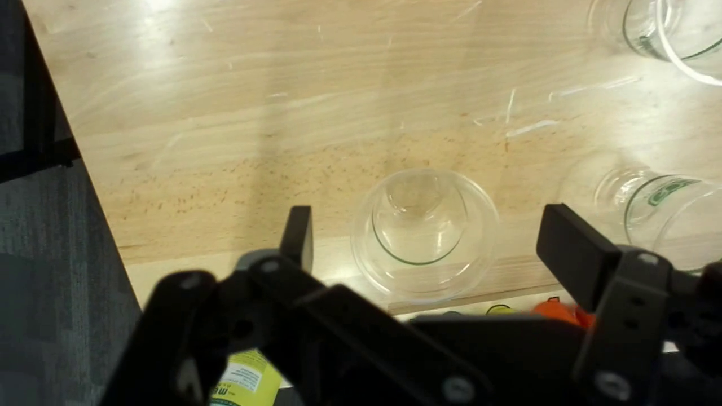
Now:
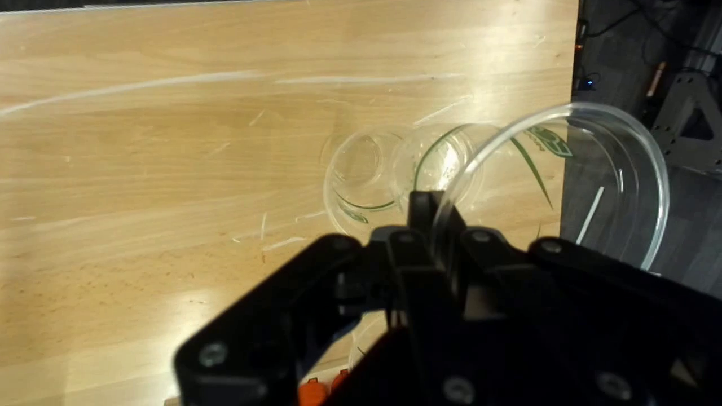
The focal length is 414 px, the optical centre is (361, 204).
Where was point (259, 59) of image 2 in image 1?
out of view
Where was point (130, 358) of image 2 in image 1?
[360, 251]
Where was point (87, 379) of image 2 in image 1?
[320, 269]
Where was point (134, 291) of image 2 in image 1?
[369, 178]
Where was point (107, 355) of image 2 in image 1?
[340, 245]
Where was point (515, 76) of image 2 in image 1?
out of view
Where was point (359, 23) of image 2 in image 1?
out of view
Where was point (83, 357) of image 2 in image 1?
[319, 246]
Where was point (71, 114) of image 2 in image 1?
out of view
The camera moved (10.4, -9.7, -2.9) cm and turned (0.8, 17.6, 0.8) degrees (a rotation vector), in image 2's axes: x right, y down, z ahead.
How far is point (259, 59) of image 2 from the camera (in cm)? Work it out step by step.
Same point in image 1: out of view, so can't triangulate
Estimated depth ≈ 34.9 cm
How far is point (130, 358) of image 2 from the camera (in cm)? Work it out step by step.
Same point in image 1: (360, 251)
Lens distortion: small
Corrected for the turn = (360, 251) rotated by (-0.8, -17.6, -0.8) degrees = (229, 260)
Disparity in x = 229 - 130 = 99 px
Pixels from centre = 229 - 361 = -132 px
Depth = (focal length · move right - pixels from centre · move ahead) / disparity = (414 · 10.4 - (-132) · (-2.9)) / 99 = (4305.6 - 382.8) / 99 = 3922.8 / 99 = 39.6 cm
